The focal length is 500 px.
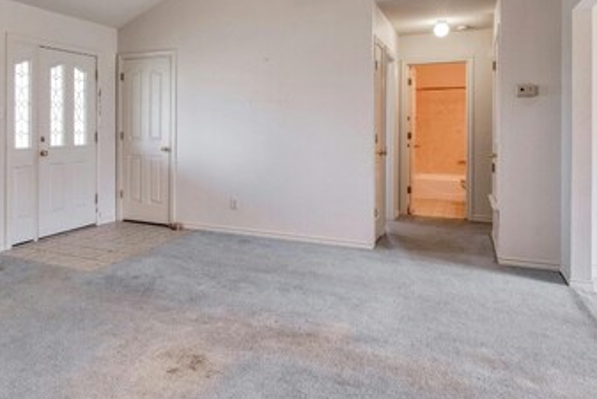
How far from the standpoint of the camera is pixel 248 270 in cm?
441

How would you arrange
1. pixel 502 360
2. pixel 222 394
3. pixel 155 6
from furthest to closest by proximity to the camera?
pixel 155 6 → pixel 502 360 → pixel 222 394

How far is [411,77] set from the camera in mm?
7577

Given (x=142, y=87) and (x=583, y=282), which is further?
(x=142, y=87)

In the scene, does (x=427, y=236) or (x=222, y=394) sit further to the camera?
(x=427, y=236)

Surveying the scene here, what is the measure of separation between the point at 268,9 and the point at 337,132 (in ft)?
5.04

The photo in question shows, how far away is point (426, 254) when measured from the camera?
5253 mm

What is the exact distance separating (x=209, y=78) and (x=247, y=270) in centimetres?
238

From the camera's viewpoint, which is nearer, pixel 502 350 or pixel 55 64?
pixel 502 350

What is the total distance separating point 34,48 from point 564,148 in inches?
196

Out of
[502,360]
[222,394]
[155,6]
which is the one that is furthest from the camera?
[155,6]

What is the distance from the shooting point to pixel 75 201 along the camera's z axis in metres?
5.44

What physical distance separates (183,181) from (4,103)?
222 cm

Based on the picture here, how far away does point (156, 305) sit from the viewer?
11.3 feet

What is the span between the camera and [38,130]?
476 cm

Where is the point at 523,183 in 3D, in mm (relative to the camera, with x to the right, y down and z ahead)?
(1924, -187, 4941)

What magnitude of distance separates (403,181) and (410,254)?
8.11ft

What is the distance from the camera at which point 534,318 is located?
3761 millimetres

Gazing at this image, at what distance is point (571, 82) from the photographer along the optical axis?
4302mm

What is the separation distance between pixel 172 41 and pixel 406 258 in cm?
348

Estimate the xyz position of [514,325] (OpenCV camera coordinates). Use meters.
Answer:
(1.30, 0.75, 3.61)

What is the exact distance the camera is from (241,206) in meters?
5.66

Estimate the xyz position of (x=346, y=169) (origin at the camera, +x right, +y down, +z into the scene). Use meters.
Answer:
(0.44, -0.33, 5.25)
